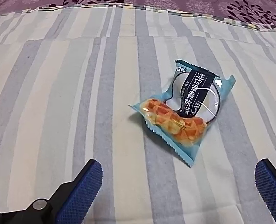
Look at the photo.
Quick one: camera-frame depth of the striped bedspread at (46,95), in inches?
Approximately 9.0 inches.
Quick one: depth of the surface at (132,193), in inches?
Approximately 6.6 inches.
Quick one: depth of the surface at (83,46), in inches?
Approximately 11.5 inches.
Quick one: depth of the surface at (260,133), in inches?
Approximately 8.1 inches.
